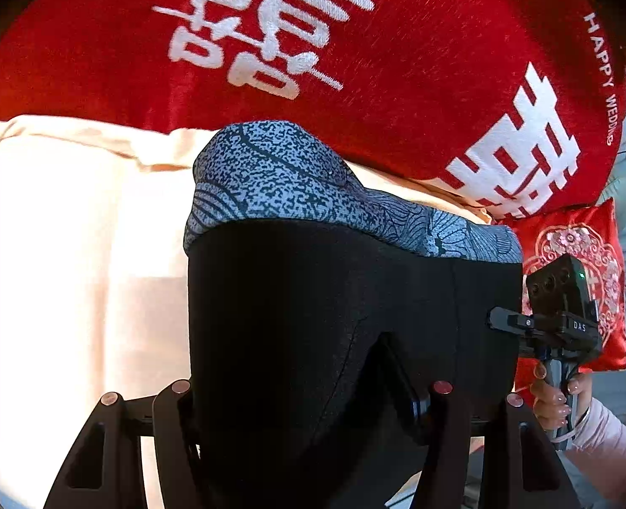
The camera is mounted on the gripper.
Query: In terms of distance from the camera, does the spot at [399, 102] exceed the patterned grey waistband near [310, 183]? True or false?
Result: True
Query: Find the pants. Give the pixel, then the depth in cm.
Result: [331, 318], 8.0 centimetres
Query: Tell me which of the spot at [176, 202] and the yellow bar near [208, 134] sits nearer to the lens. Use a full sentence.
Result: I can't answer that: there isn't a yellow bar in the photo.
